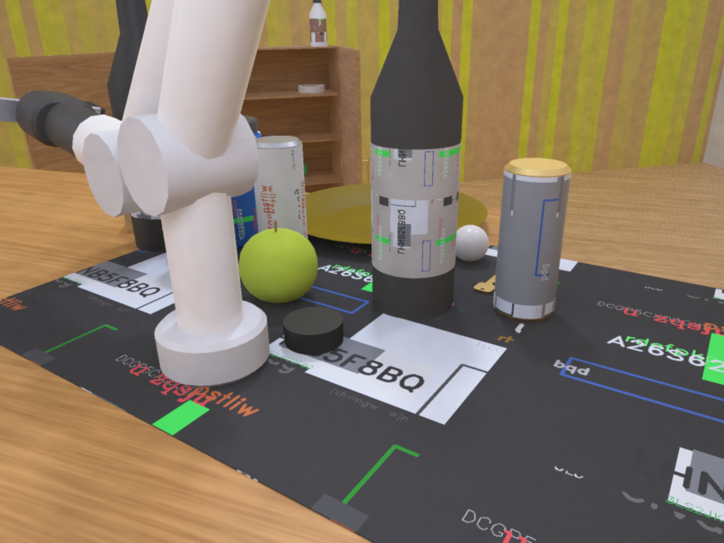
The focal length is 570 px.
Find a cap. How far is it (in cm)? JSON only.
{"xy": [313, 330], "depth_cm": 45.4}
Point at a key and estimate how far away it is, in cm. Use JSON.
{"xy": [486, 286], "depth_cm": 56.1}
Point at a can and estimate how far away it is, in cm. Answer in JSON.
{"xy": [280, 184], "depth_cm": 58.4}
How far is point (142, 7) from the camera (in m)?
0.601
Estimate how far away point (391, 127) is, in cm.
45.0
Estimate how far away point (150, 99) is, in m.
0.370
